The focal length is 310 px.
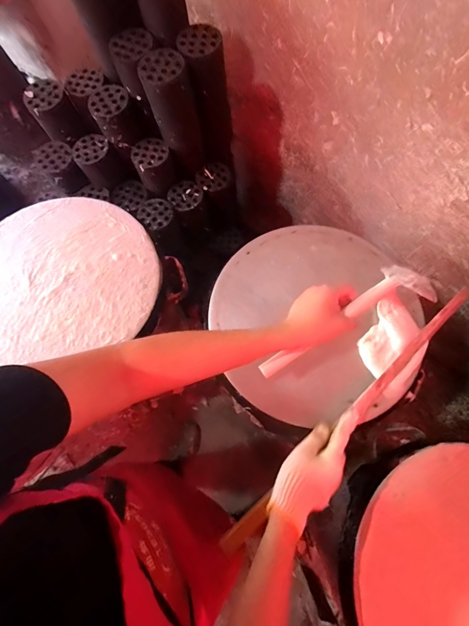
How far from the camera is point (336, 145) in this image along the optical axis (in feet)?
2.96

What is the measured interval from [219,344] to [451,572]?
45.2 centimetres

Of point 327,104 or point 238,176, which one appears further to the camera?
point 238,176

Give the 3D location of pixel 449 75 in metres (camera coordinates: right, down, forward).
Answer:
(0.426, -0.472, 0.625)

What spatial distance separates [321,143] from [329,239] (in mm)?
477

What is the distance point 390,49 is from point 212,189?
0.49 metres

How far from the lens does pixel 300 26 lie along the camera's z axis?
725mm

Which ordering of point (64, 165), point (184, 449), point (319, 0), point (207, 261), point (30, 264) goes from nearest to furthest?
point (30, 264) < point (319, 0) < point (64, 165) < point (207, 261) < point (184, 449)

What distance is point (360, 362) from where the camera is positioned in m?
0.52

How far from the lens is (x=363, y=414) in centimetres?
49.6

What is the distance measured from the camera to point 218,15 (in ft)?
2.66

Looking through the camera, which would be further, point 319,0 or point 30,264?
point 319,0

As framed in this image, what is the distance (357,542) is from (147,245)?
1.948 feet

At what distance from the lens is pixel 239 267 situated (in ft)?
1.96

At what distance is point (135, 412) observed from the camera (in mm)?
1247

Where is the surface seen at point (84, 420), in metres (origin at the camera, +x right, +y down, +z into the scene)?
(-0.137, 0.098, 0.287)

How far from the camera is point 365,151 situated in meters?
0.86

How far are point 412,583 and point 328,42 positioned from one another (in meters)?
1.03

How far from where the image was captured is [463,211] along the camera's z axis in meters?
0.82

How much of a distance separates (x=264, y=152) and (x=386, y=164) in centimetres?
41.8

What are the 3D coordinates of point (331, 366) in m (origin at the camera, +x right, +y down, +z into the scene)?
(0.160, 0.088, 0.522)

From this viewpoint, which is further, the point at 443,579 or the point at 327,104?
the point at 327,104

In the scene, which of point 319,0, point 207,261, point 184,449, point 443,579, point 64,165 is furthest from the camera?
point 184,449
